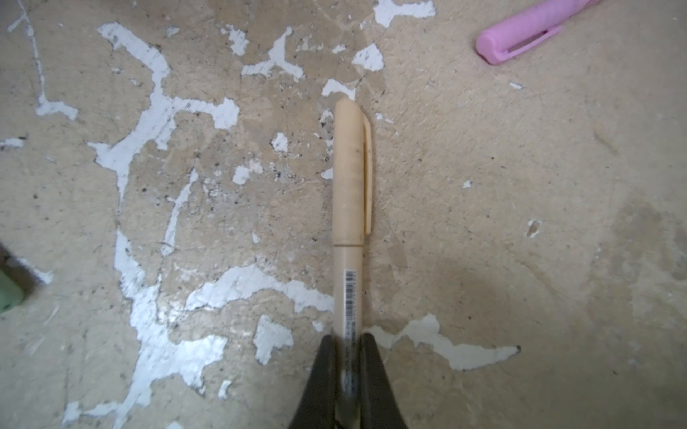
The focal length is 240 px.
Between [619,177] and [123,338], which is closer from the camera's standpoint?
[123,338]

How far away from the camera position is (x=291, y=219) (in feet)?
0.34

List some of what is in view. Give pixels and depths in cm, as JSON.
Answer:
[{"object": "beige cap", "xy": [351, 171], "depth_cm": 9.7}, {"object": "slim plastic beige pen", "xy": [347, 274], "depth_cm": 9.2}]

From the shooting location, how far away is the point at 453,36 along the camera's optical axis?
126 millimetres

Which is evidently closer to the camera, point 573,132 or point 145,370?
point 145,370

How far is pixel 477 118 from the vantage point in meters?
0.12

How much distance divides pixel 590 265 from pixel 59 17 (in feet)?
0.87

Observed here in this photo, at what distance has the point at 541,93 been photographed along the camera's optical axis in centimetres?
12.7

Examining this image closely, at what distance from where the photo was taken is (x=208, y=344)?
0.10 meters

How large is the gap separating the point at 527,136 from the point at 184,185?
16.4 cm

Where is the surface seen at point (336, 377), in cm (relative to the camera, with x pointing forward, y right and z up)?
(8.8, -0.2, -5.6)

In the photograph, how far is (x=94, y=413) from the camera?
0.09 m

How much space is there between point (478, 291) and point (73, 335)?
0.16m

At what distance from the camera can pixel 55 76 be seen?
102 millimetres

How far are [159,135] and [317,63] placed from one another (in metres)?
0.08

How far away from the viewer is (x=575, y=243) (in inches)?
4.63

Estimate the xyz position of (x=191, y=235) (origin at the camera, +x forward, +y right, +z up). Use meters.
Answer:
(0.099, -0.062, -0.009)
